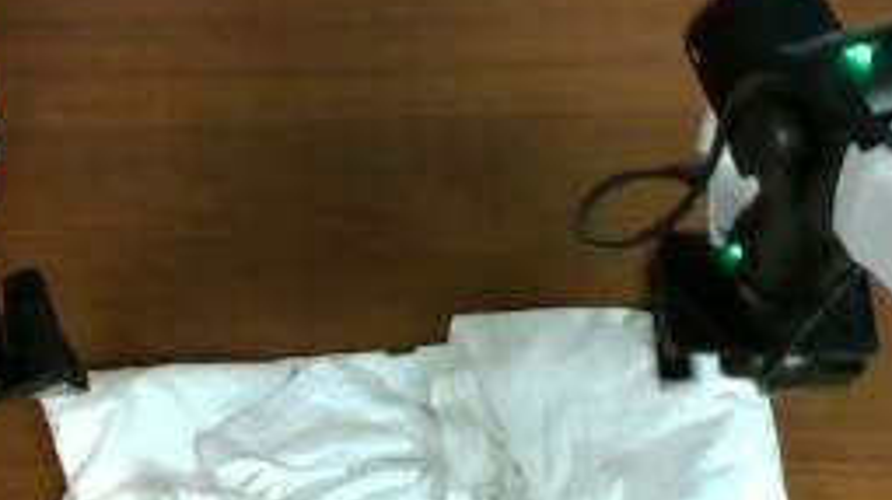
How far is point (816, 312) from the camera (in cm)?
72.8
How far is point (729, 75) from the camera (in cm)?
69.6
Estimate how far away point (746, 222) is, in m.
0.713
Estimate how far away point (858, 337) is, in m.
0.758
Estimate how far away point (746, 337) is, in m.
0.749
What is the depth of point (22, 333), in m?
0.771
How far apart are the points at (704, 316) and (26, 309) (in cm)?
32.6
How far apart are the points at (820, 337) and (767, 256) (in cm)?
7.4
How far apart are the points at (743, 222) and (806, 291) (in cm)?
4.3
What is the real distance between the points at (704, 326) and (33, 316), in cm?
32.2
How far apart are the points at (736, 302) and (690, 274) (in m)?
0.031
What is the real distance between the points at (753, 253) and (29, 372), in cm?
34.4
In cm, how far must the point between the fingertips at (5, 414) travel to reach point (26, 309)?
10.2
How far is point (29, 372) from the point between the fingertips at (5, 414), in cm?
10.3
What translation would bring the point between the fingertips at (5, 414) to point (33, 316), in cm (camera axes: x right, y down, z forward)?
3.7, -4.7, -8.4
